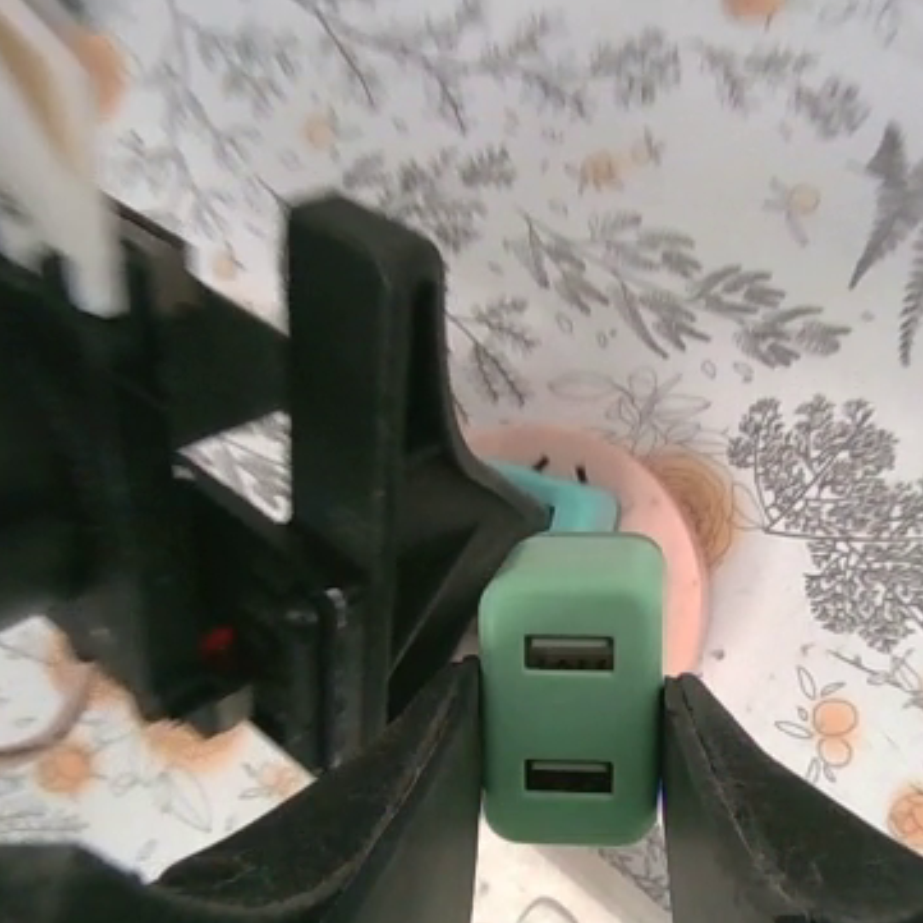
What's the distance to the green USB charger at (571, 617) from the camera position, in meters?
0.137 meters

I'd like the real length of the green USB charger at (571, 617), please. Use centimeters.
4.5 centimeters

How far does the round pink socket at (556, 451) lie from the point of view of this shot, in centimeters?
30.1 centimeters

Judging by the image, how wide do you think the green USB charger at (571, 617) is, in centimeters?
2.4 centimeters

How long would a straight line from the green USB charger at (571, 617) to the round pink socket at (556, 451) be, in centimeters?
17.0 centimeters

